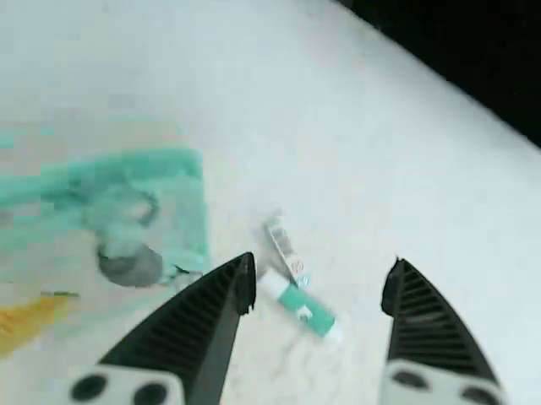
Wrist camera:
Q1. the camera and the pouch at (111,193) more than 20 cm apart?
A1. Yes

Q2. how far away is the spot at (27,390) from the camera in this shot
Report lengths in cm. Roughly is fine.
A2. 29 cm from the camera.

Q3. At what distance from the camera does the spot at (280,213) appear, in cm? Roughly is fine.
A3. About 36 cm.

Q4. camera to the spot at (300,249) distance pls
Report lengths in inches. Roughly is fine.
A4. 14 in.

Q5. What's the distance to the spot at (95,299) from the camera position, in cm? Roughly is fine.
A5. The spot at (95,299) sits about 31 cm away.

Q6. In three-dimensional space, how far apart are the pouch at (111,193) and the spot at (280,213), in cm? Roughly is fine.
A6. About 15 cm, straight-line.

